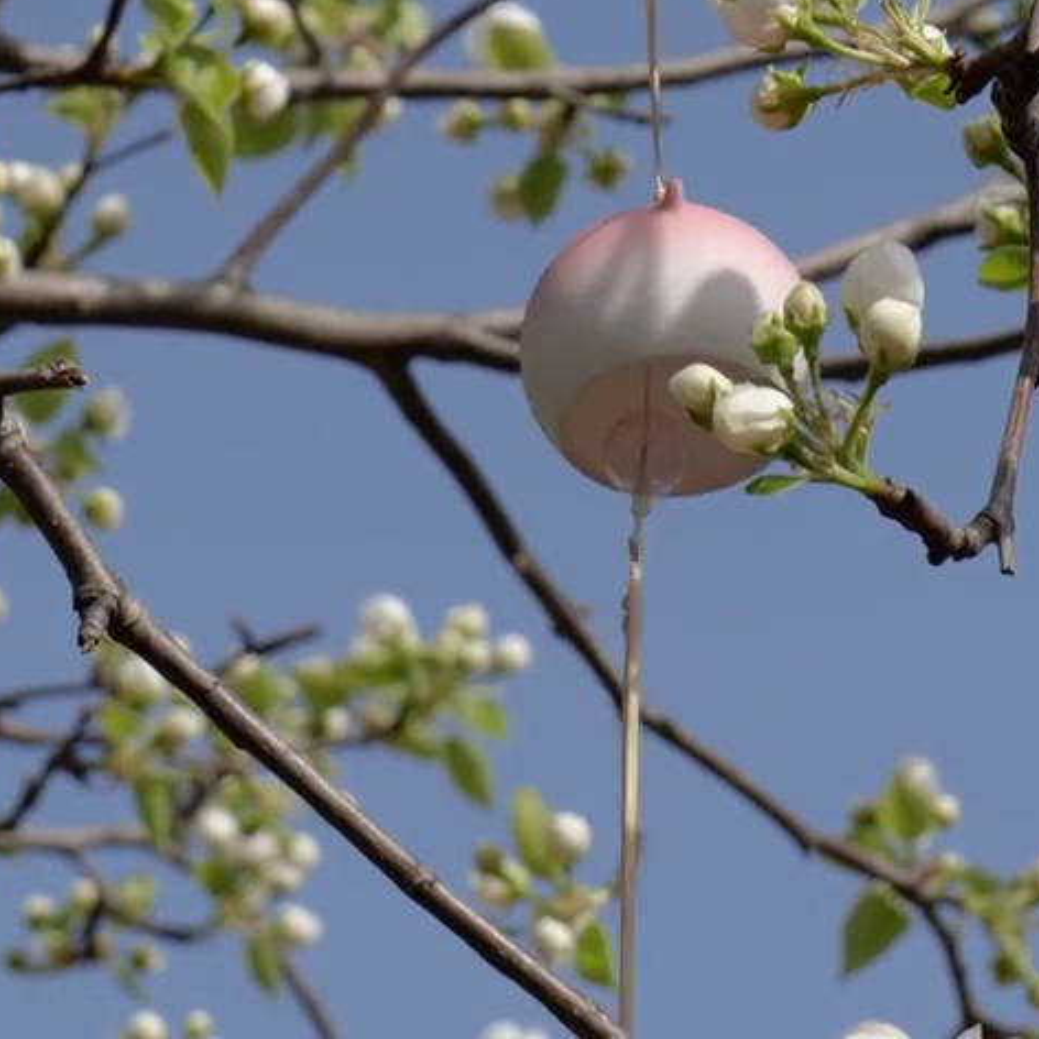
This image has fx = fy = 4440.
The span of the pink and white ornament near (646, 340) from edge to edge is 4.8cm.
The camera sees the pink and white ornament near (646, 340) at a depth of 71.8cm.
